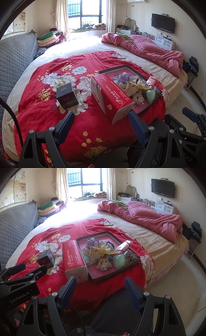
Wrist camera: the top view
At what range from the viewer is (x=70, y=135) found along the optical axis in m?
0.22

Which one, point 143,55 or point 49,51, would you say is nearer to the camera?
point 143,55

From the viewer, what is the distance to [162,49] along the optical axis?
706mm

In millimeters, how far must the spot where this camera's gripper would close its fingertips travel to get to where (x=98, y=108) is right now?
183

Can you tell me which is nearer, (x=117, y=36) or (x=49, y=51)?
(x=117, y=36)

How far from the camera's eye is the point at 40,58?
796mm

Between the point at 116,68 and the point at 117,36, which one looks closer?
the point at 116,68

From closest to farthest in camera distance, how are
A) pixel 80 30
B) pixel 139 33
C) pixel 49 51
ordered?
pixel 49 51 → pixel 139 33 → pixel 80 30

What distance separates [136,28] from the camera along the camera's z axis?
2.06 meters

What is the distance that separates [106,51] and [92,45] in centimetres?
39.2

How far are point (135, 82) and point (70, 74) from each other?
40.3cm

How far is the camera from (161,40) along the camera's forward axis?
51.41 inches

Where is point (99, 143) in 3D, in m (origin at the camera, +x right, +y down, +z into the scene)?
(-0.007, 0.174, 0.218)

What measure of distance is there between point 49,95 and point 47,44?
173.1 centimetres

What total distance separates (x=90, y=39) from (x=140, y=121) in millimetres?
1747

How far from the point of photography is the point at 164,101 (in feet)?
1.06

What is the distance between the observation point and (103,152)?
0.22m

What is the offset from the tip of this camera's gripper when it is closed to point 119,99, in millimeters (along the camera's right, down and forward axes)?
(52, -8, 102)

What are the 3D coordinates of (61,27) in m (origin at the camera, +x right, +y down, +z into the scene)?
(-1.315, -1.999, 1.679)

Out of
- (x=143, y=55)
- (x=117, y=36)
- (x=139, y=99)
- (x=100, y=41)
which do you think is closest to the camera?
(x=139, y=99)

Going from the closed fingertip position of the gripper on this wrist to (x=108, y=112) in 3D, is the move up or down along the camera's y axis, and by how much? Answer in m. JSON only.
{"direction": "down", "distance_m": 0.036}

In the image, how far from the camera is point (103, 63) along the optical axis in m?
0.59

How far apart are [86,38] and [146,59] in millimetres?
1441

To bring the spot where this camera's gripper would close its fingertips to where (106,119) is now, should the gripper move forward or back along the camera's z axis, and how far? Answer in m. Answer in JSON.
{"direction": "forward", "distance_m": 0.142}

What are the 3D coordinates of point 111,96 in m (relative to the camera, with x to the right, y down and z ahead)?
(0.027, 0.019, 0.239)

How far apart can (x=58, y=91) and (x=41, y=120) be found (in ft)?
0.51

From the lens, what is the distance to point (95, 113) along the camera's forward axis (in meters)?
0.29
